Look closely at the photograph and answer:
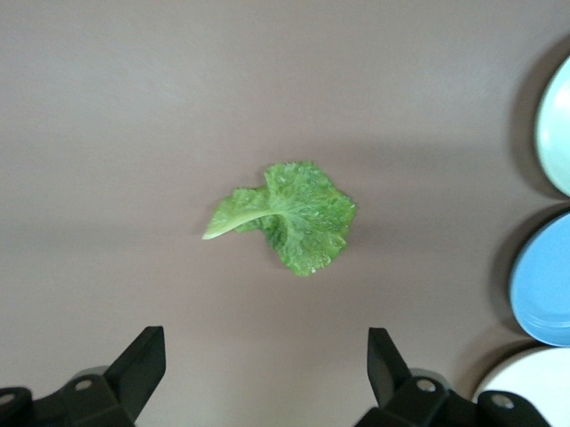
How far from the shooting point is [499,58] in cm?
37.1

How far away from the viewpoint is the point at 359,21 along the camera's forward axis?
0.354 m

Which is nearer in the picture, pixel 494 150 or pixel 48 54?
pixel 48 54

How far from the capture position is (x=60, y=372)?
1.489 ft

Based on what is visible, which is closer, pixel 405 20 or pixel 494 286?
pixel 405 20

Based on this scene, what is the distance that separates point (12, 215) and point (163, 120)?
0.683 ft

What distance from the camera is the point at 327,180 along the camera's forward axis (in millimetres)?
395

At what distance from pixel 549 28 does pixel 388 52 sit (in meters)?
0.174

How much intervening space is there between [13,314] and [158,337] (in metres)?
0.407

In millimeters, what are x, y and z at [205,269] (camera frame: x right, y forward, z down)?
(-101, 423, 65)

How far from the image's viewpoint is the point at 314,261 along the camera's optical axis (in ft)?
1.354

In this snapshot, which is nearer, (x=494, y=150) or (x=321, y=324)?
(x=494, y=150)

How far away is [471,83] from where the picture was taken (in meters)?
0.378

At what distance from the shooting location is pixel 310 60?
0.362 meters

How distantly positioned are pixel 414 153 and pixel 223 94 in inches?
8.80

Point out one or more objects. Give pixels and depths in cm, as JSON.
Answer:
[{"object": "mint plate", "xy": [557, 124], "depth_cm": 38.5}, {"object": "lettuce", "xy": [298, 214], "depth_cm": 39.2}]

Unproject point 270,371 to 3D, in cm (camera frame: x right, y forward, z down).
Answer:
(-2.4, 47.1, 21.1)

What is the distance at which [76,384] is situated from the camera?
4.09 inches
